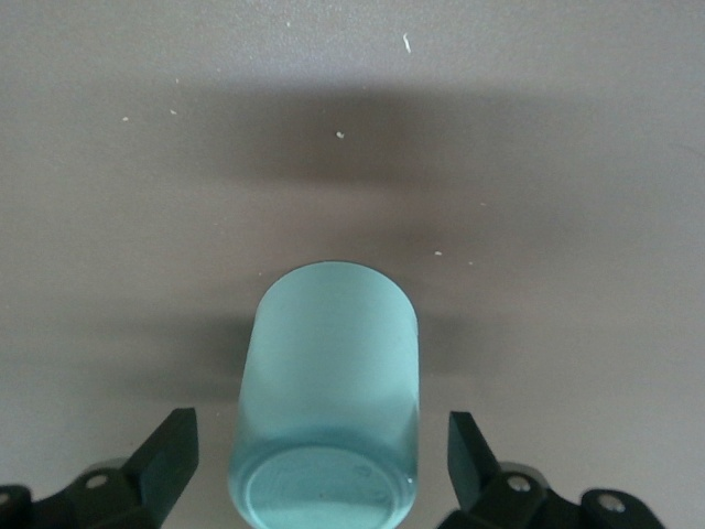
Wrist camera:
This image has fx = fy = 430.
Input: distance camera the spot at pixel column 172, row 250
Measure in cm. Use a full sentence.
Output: The range from the camera to the spot at pixel column 172, row 250 is 17.8 centimetres.
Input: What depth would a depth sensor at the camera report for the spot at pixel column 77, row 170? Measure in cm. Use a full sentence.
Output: The spot at pixel column 77, row 170 has a depth from the camera of 16.3 centimetres.
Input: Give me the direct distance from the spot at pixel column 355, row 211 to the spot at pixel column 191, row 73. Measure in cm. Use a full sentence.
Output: The direct distance between the spot at pixel column 355, row 211 and the spot at pixel column 191, row 73 works out to 7.7 centimetres.
